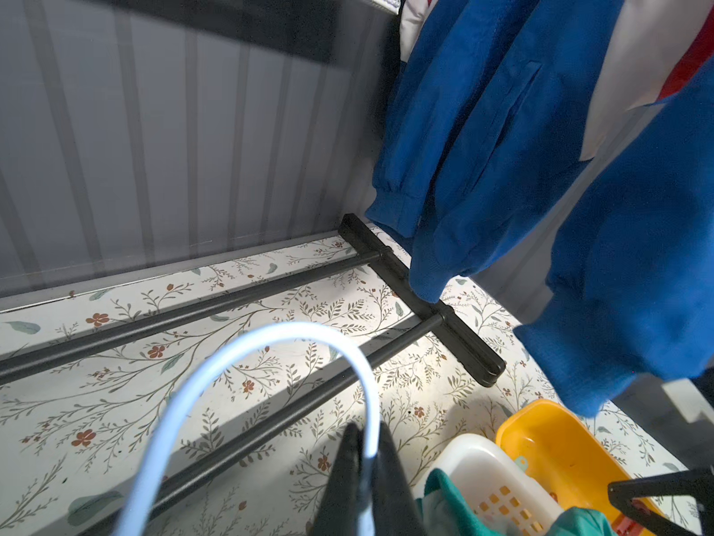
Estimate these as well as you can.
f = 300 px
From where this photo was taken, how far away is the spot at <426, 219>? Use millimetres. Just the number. 352
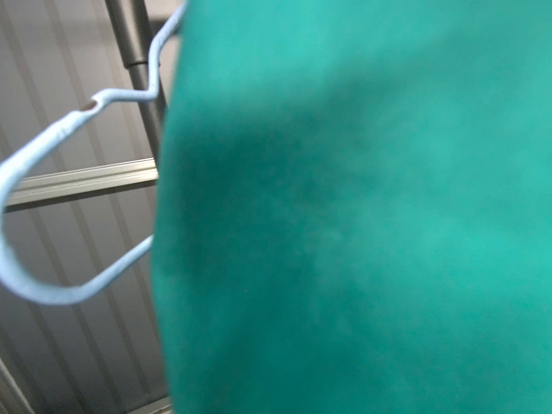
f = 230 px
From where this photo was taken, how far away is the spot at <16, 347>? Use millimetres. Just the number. 373
